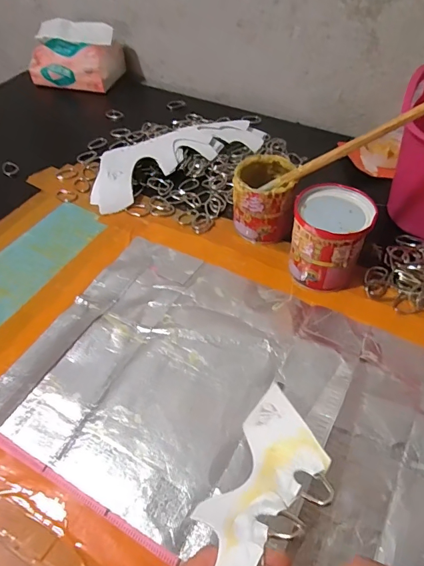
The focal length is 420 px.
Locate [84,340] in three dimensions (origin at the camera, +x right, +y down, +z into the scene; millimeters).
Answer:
(-112, 51, 364)

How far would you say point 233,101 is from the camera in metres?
0.65

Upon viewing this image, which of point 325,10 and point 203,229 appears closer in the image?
point 203,229

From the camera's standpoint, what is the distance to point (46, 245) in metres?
0.45

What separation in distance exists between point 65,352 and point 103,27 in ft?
1.77

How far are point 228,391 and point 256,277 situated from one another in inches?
4.94

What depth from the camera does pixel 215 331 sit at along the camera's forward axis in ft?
1.21

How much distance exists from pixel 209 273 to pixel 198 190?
134 mm

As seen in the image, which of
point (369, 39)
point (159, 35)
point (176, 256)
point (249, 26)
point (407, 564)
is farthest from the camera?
point (159, 35)

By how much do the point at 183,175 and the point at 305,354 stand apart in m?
0.28

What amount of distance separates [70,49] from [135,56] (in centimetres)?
10.5

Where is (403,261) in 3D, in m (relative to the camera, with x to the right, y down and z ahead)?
(0.187, -0.021, 0.407)

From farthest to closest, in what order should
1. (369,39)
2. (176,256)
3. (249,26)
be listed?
(249,26) > (369,39) > (176,256)

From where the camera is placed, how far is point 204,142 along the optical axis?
0.53 m

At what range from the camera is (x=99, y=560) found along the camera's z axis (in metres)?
0.27

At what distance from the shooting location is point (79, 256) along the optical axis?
439 millimetres

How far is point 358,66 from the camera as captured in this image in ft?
1.74

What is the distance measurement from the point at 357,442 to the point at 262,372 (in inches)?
3.45

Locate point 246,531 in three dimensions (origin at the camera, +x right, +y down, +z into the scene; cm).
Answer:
(1.8, 13.0, 21.8)

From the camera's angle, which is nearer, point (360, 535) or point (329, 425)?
point (360, 535)

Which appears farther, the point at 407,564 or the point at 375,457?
the point at 375,457

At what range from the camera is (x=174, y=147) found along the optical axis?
0.52 metres

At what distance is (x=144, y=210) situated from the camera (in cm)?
48.1
